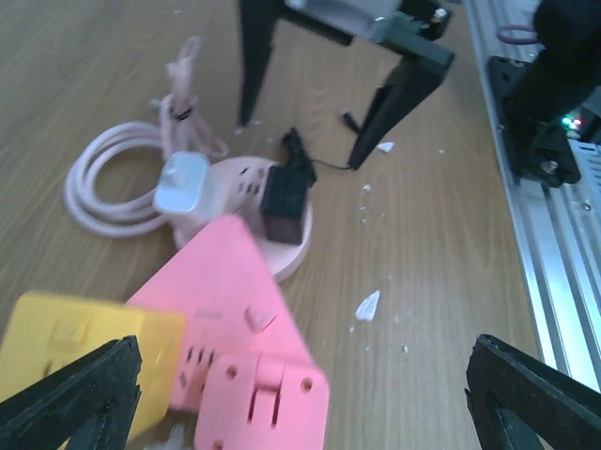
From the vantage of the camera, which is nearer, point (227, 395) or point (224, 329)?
point (227, 395)

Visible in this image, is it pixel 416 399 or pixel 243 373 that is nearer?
pixel 243 373

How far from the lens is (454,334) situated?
27.9 centimetres

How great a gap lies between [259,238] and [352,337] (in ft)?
0.325

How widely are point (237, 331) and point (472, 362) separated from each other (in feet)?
0.483

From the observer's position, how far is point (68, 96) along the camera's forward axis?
1.191 feet

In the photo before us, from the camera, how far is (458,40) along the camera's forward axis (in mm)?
501

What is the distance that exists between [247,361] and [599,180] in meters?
0.414

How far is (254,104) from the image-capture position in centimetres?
22.9

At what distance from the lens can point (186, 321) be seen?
213 millimetres

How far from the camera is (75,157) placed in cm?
32.5

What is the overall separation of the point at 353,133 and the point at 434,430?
0.896ft

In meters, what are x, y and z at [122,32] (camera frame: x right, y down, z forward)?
(-0.207, -0.230, 0.426)

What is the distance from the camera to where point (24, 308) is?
153mm

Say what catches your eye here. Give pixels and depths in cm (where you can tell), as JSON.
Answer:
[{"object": "yellow cube", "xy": [80, 347], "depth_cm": 14.8}, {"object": "small pink rounded-square block", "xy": [262, 403], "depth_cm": 18.5}, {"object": "coiled pale pink cable", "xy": [89, 187]}]

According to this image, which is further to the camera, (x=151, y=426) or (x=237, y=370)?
(x=151, y=426)

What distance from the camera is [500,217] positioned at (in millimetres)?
346

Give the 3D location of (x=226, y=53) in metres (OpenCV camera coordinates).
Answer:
(-0.084, -0.204, 0.427)
